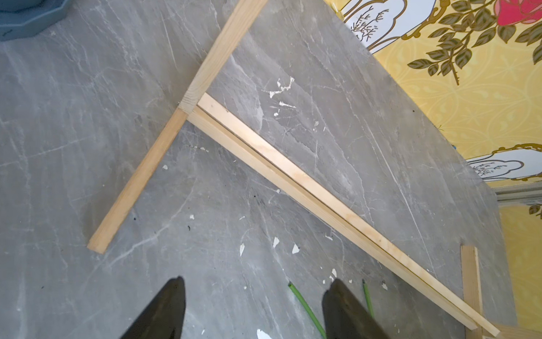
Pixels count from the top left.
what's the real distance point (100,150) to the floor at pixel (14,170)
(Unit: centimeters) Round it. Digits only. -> 5
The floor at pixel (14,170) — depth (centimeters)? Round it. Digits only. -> 15
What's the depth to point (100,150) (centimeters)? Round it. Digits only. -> 19
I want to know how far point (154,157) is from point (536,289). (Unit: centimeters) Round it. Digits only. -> 93
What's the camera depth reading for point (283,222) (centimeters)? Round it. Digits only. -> 28
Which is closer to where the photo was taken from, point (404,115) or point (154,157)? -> point (154,157)
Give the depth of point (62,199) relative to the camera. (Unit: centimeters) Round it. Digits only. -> 17
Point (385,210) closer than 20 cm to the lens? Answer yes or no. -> no
